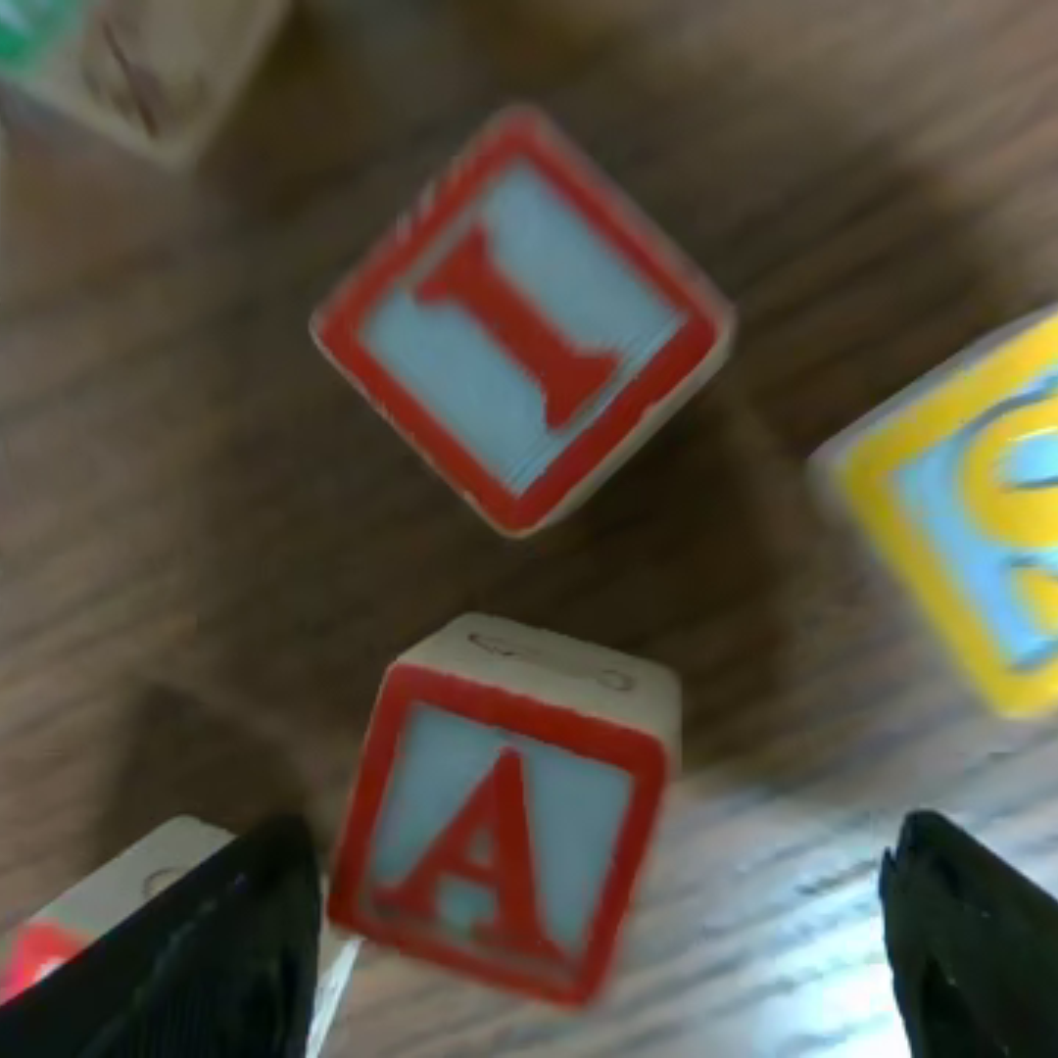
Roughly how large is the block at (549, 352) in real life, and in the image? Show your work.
Actual span ~ 3.1 cm
Endpoints: (411, 214), (640, 443)
Span in the image = sqrt((640 - 411)**2 + (443 - 214)**2) = 324 px
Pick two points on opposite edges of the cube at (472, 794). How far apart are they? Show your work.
Actual span ~ 2.9 cm
Endpoints: (362, 761), (643, 845)
Span in the image = sqrt((643 - 362)**2 + (845 - 761)**2) = 293 px
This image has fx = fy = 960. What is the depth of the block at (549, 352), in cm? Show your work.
Distance from the camera = focal length * actual span / span in the image = 960 * 3.1 / 324 = 9.2 cm
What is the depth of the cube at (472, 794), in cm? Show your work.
Distance from the camera = focal length * actual span / span in the image = 960 * 2.9 / 293 = 9.5 cm
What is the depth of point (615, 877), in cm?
9.3
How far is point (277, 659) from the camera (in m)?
0.127
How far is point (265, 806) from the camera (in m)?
0.129
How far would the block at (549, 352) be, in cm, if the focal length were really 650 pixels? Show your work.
Distance from the camera = focal length * actual span / span in the image = 650 * 3.1 / 324 = 6.2 cm
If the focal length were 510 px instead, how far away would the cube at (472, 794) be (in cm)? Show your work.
Distance from the camera = focal length * actual span / span in the image = 510 * 2.9 / 293 = 5.0 cm
